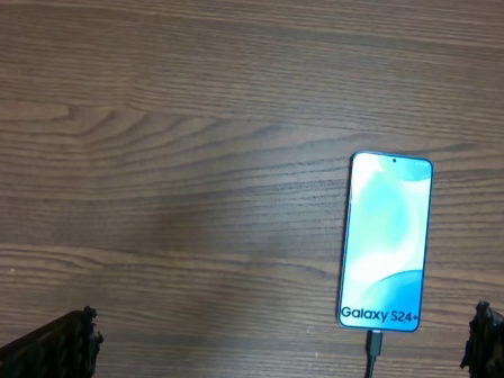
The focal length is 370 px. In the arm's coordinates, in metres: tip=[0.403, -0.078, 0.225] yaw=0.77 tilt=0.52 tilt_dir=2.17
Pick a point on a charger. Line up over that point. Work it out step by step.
Charger: at (370, 351)
Going straight down, the gripper lands at: (244, 254)
Gap right in the image ≈ 0.113 m
Gap up in the image ≈ -0.085 m
Image right, in the arm's axes = (cos(yaw), sin(yaw)) = (cos(0.77), sin(0.77)) = (0.718, 0.696)
Image up, in the arm's axes = (-sin(yaw), cos(yaw)) = (-0.696, 0.718)
Move = gap right · image right + gap up · image up = 0.113 · (0.718, 0.696) + (-0.085) · (-0.696, 0.718) = (0.140, 0.018) m
Target = tip + move = (0.403, -0.078) + (0.140, 0.018) = (0.543, -0.060) m
Distance to move = √(0.140² + 0.018²) = 0.141 m
Lined up already (within 0.02 m)? 0.141 ≥ 0.02, so no
